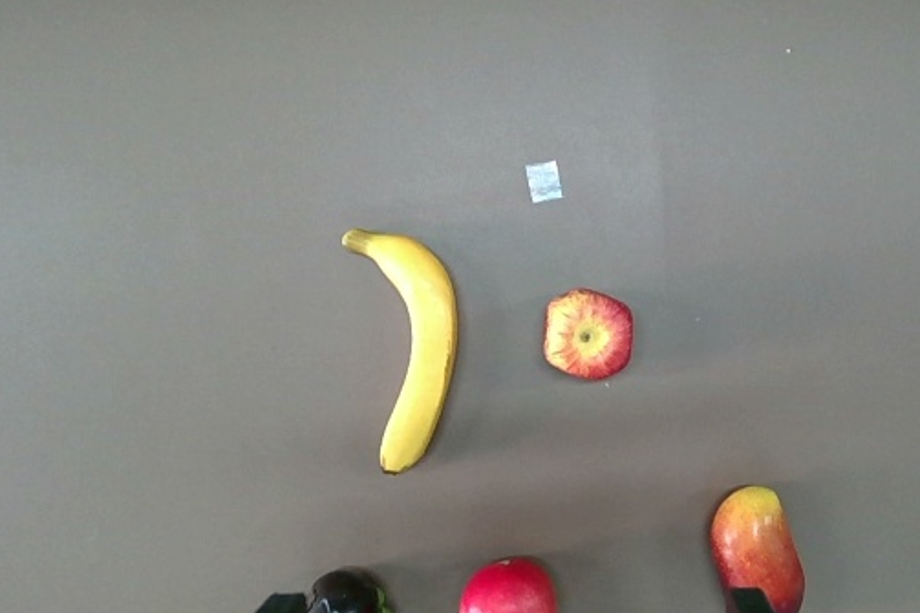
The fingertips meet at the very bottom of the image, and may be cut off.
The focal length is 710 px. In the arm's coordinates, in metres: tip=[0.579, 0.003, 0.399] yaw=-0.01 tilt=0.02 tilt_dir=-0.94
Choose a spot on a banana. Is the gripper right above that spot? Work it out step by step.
Banana: at (421, 348)
Going straight down, the gripper lands at: (549, 364)
Error right in the picture ≈ -0.095 m
Error up in the picture ≈ 0.019 m
Picture right, in the arm's axes = (cos(yaw), sin(yaw)) = (cos(-0.01), sin(-0.01)) = (1.000, -0.010)
Picture up, in the arm's axes = (-sin(yaw), cos(yaw)) = (0.010, 1.000)
Move = error right * picture right + error up * picture up = -0.095 * (1.000, -0.010) + 0.019 * (0.010, 1.000) = (-0.095, 0.020) m
Target = tip + move = (0.579, 0.003) + (-0.095, 0.020) = (0.484, 0.023) m
Distance to move = sqrt((-0.095)^2 + 0.020^2) = 0.097 m
Lined up (within 0.02 m)? 0.097 >= 0.02, so no
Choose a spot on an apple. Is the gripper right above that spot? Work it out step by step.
Apple: at (586, 337)
Going straight down, the gripper lands at: (549, 364)
Error right in the picture ≈ 0.028 m
Error up in the picture ≈ 0.027 m
Picture right, in the arm's axes = (cos(yaw), sin(yaw)) = (cos(-0.01), sin(-0.01)) = (1.000, -0.010)
Picture up, in the arm's axes = (-sin(yaw), cos(yaw)) = (0.010, 1.000)
Move = error right * picture right + error up * picture up = 0.028 * (1.000, -0.010) + 0.027 * (0.010, 1.000) = (0.028, 0.027) m
Target = tip + move = (0.579, 0.003) + (0.028, 0.027) = (0.607, 0.030) m
Distance to move = sqrt(0.028^2 + 0.027^2) = 0.039 m
Lined up (within 0.02 m)? 0.039 >= 0.02, so no
